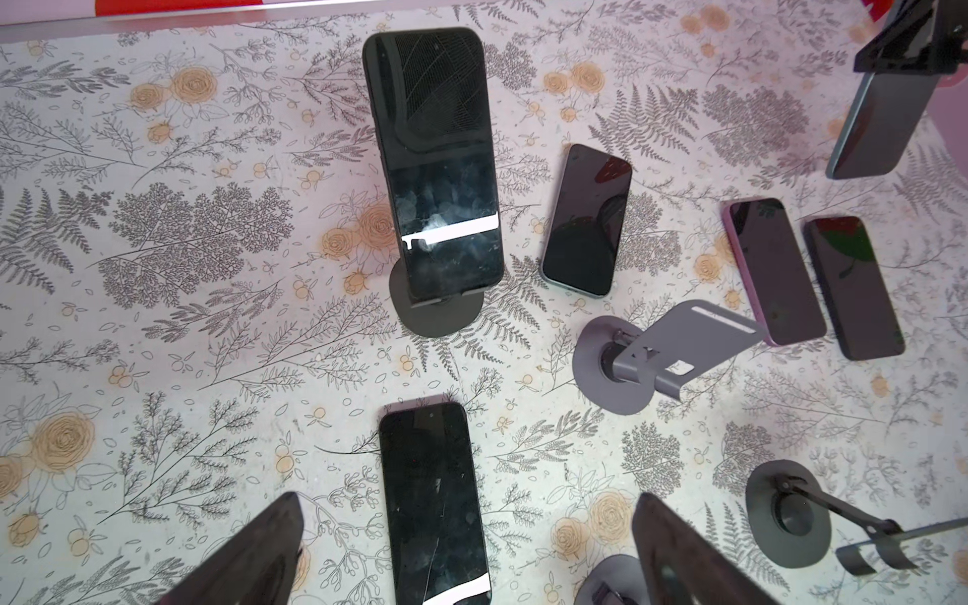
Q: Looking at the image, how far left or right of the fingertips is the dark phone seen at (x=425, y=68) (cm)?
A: left 2.7
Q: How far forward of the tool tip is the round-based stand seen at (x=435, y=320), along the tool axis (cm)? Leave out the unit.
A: 19.9
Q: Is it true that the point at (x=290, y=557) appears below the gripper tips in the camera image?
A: yes
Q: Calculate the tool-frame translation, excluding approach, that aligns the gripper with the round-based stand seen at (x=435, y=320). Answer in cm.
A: left 3.2; down 5.1
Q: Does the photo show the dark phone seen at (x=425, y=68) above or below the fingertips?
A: above
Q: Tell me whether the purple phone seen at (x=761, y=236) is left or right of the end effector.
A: right
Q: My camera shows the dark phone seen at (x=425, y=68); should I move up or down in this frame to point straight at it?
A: up
